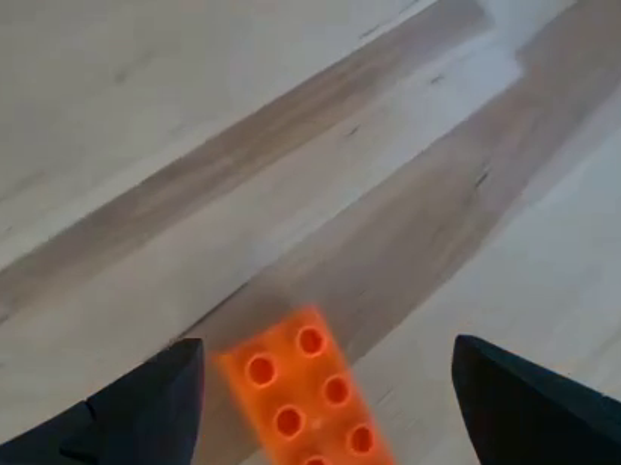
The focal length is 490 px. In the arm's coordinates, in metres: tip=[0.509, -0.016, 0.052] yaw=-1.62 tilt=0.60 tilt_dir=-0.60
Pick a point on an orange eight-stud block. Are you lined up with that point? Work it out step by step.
Orange eight-stud block: at (286, 369)
Where the gripper would land, going straight down: (285, 353)
Error right in the image ≈ 0.000 m
Error up in the image ≈ -0.005 m
Image right, in the arm's axes = (cos(yaw), sin(yaw)) = (cos(-1.62), sin(-1.62)) = (-0.049, -0.999)
Image up, in the arm's axes = (-sin(yaw), cos(yaw)) = (0.999, -0.049)
Move = error right × image right + error up × image up = 0.000 × (-0.049, -0.999) + (-0.005) × (0.999, -0.049) = (-0.005, 0.000) m
New position = tip + move = (0.509, -0.016) + (-0.005, 0.000) = (0.504, -0.016) m
Length of the move = √((-0.005)² + 0.000²) = 0.005 m
Lined up (within 0.02 m)? 0.005 < 0.02, so yes
